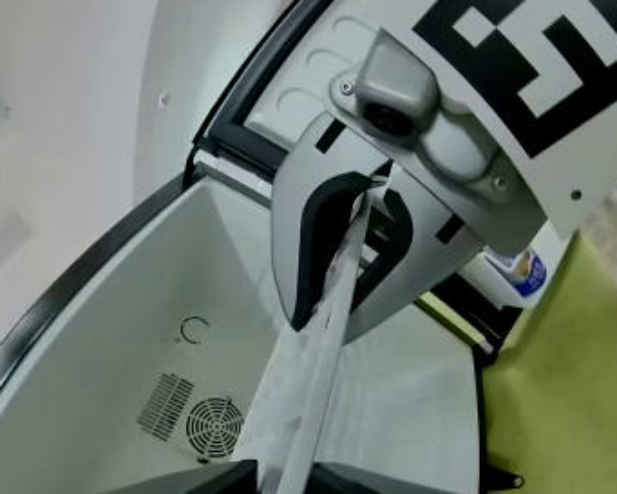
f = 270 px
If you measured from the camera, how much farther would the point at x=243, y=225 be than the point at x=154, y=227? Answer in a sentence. Relative to the point at x=154, y=227, the point at x=243, y=225 is further back by 9.6 cm.
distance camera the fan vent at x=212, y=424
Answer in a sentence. The fan vent at x=212, y=424 lies at roughly 29.2 cm from the camera.
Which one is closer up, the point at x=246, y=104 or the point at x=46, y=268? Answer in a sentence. From the camera's viewpoint, the closer of the point at x=246, y=104 and the point at x=46, y=268 is the point at x=246, y=104.
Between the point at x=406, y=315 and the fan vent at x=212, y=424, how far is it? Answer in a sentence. The fan vent at x=212, y=424 and the point at x=406, y=315 sit about 29.7 cm from each other.
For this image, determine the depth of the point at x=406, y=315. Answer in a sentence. The point at x=406, y=315 has a depth from the camera of 34.3 cm.
